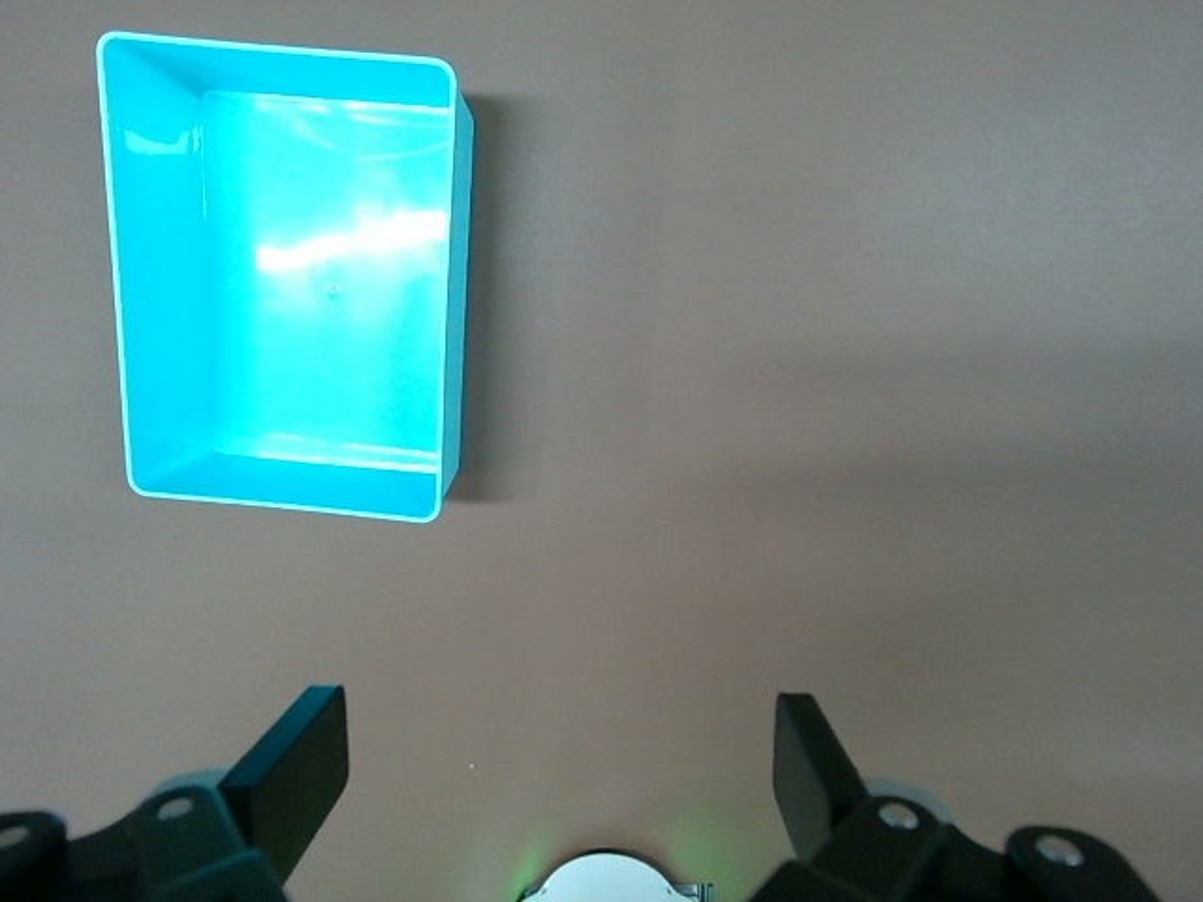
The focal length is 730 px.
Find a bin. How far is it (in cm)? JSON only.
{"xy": [284, 280], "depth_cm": 60.8}
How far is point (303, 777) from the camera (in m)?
0.130
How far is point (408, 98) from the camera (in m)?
0.557
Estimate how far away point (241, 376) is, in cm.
63.0
